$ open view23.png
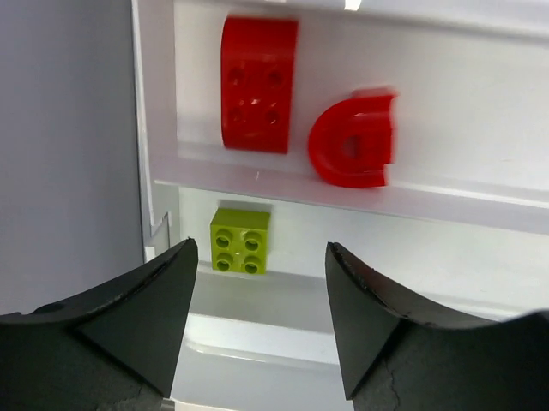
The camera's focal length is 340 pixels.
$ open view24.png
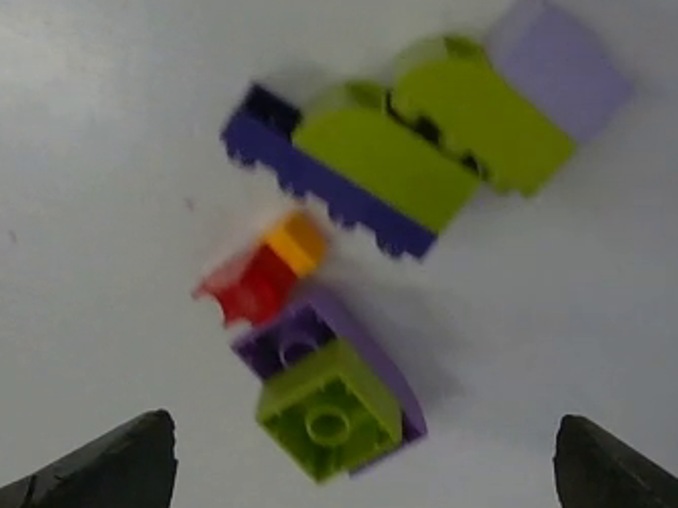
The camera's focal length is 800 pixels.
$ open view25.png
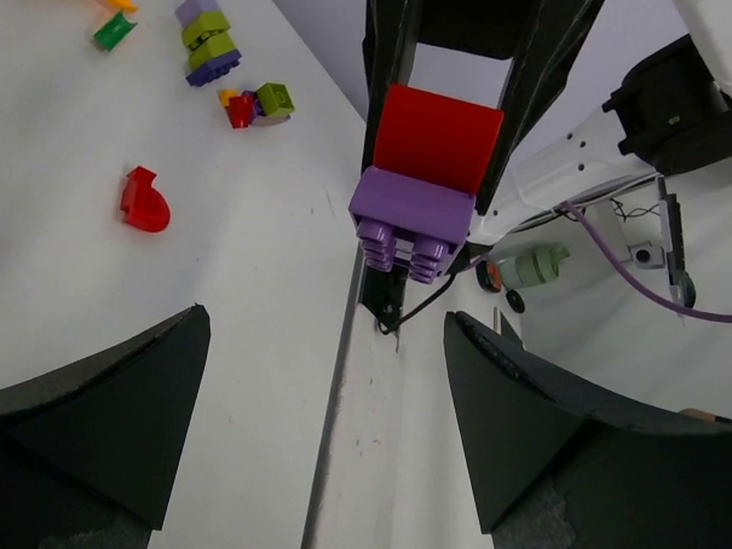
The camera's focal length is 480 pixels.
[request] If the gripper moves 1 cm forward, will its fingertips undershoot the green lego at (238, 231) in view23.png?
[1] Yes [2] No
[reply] 1
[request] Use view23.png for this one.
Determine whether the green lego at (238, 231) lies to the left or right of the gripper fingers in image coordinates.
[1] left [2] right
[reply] 1
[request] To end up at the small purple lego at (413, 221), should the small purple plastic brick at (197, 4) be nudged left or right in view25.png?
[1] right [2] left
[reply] 1
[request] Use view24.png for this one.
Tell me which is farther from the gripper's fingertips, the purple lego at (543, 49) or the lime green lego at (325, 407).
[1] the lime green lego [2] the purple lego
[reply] 2
